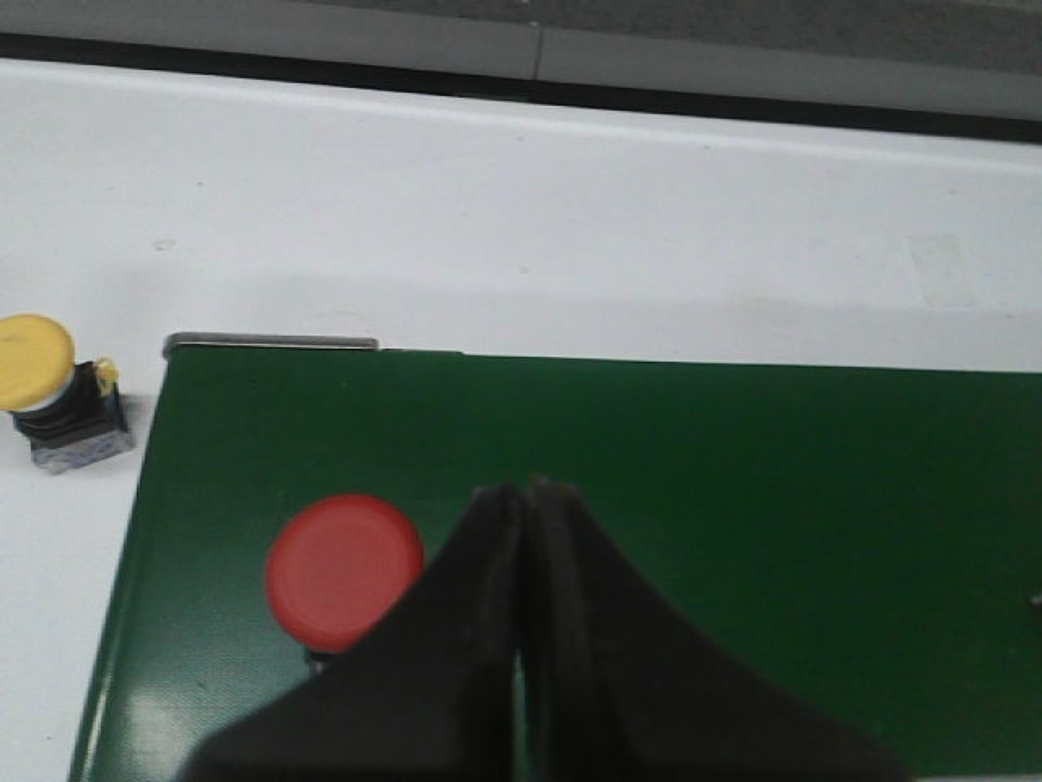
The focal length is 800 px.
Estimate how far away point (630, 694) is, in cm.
6.6
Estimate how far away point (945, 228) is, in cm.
45.0
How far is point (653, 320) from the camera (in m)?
0.404
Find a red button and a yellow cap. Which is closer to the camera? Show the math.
Red button: at (345, 557), depth: about 21.3 cm
Yellow cap: at (38, 359), depth: about 28.8 cm
Depths: 21.3 < 28.8
Closer to the camera: red button
